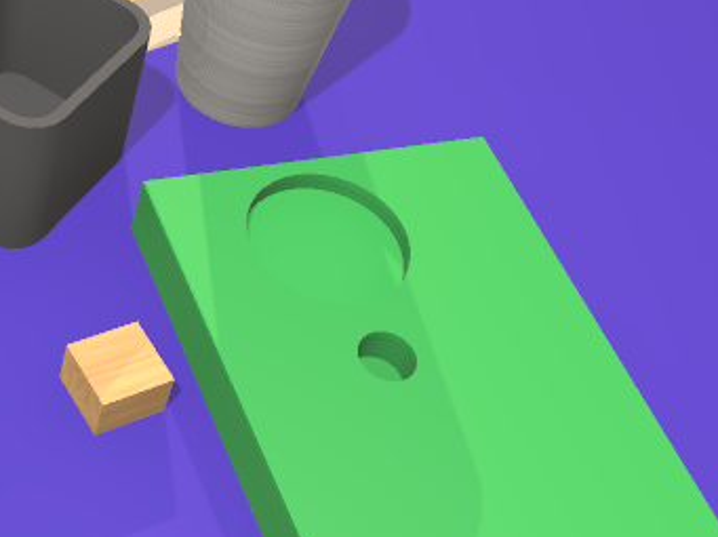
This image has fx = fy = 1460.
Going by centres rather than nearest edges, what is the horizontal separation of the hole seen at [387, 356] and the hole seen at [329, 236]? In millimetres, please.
47
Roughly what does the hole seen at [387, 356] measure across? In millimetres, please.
18
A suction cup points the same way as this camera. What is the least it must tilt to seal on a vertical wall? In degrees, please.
46
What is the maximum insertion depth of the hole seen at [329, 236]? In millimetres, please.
7
